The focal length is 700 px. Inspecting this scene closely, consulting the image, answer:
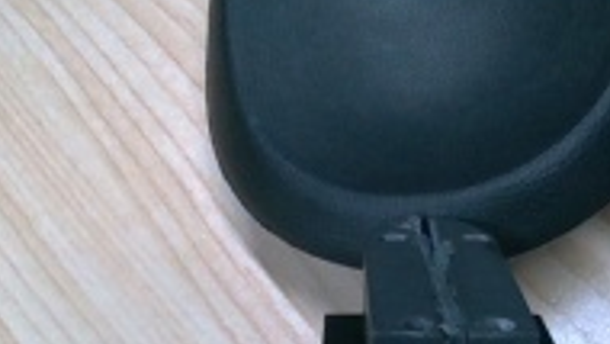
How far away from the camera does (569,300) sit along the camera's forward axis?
11.6cm

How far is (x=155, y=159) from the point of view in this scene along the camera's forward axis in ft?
0.511

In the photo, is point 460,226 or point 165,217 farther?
point 165,217

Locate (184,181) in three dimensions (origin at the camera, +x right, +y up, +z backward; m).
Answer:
(-0.025, -0.002, -0.150)

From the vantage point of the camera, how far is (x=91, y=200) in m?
0.154

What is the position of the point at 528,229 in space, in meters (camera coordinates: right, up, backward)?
(0.030, -0.008, -0.092)

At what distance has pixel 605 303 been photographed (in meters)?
0.114

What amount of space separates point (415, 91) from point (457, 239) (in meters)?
0.026

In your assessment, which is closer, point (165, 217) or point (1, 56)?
point (165, 217)

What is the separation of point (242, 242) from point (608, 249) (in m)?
0.069

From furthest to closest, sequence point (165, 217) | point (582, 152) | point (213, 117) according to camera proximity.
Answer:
point (165, 217), point (213, 117), point (582, 152)

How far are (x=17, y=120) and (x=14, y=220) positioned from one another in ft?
0.091

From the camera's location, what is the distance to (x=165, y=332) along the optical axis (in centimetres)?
13.3

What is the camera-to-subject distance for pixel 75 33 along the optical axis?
0.602ft

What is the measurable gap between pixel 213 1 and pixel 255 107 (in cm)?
3.1

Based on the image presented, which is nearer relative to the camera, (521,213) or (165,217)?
(521,213)

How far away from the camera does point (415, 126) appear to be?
0.332ft

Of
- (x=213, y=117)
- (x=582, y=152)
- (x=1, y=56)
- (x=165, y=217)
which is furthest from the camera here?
(x=1, y=56)

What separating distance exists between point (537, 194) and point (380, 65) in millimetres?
33

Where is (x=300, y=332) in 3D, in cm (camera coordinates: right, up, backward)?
(-0.1, -2.9, -12.6)

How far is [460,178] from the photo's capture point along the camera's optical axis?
94 millimetres

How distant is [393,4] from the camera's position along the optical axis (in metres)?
0.116
